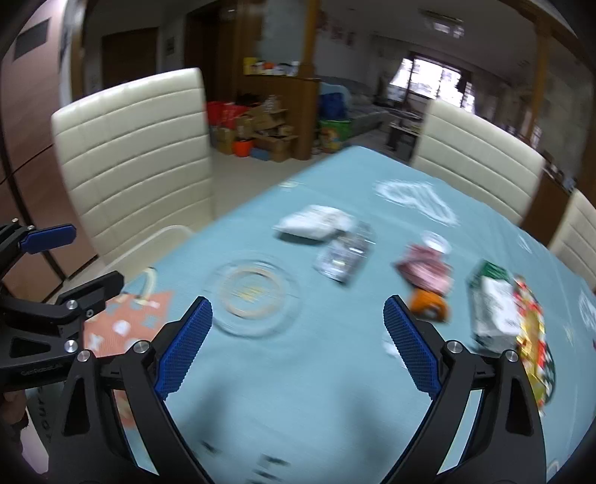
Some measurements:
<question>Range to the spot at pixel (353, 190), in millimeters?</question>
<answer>366 millimeters</answer>
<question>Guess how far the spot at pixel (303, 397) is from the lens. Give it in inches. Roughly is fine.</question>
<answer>6 inches</answer>
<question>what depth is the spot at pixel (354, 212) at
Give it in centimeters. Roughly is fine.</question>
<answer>32 centimeters</answer>
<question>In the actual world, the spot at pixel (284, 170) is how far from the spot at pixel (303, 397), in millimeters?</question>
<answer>2062 millimeters</answer>
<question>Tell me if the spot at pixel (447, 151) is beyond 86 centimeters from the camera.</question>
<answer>Nope</answer>
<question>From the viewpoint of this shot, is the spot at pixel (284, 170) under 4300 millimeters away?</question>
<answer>Yep</answer>
